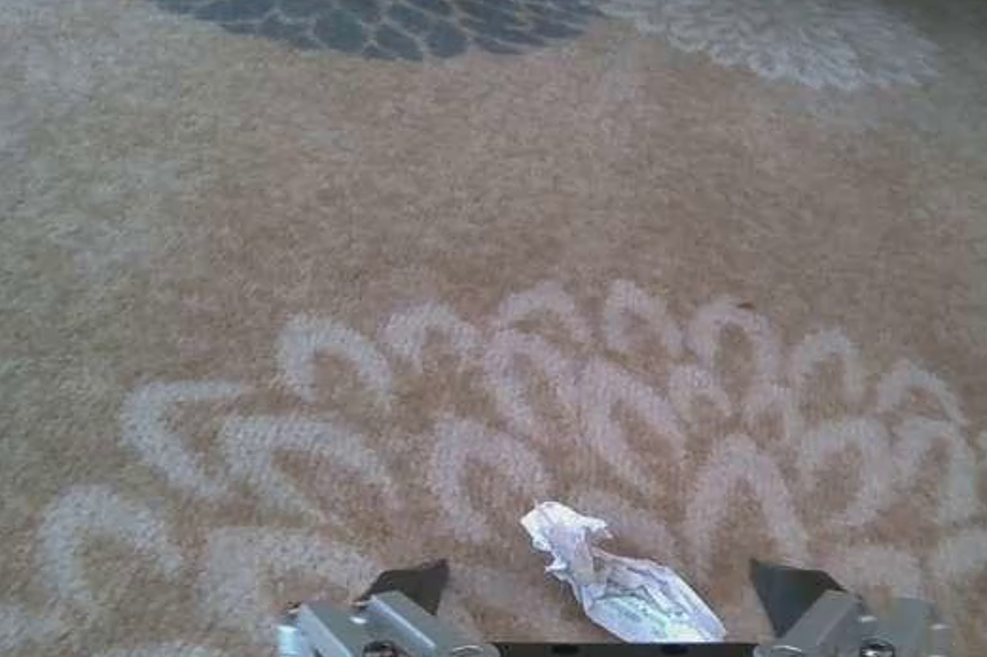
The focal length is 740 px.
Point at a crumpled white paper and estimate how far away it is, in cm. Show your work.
Pixel: (618, 584)
Opposite edges: (593, 621), (636, 559)
Size in pixels = √((636 - 593)² + (621 - 559)²) = 75 px
Actual size ≈ 2.2 cm
Distance from the camera = focal length × actual size / size in pixels = 740 × 2.2 / 75 = 21.7 cm
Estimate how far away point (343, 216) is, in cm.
32.8
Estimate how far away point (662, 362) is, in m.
0.30
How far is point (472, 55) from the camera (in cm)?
46.4
